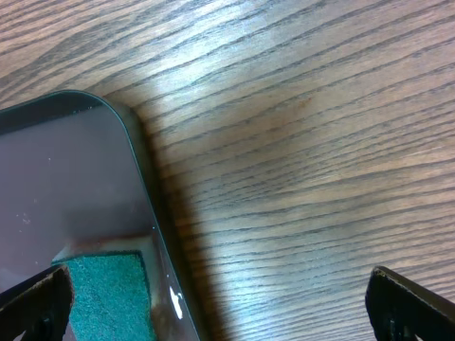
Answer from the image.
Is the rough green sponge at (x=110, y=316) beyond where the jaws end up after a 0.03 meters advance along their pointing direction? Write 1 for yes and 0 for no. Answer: 1
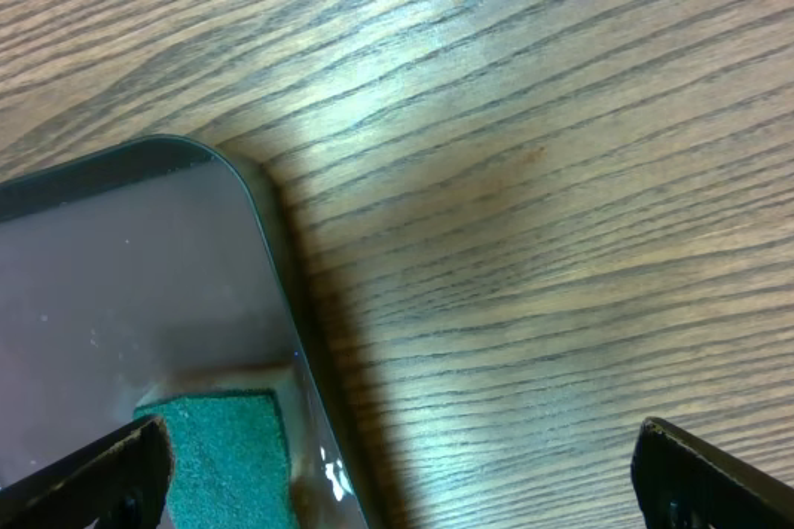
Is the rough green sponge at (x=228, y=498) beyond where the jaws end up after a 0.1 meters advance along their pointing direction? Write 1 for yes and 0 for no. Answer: 0
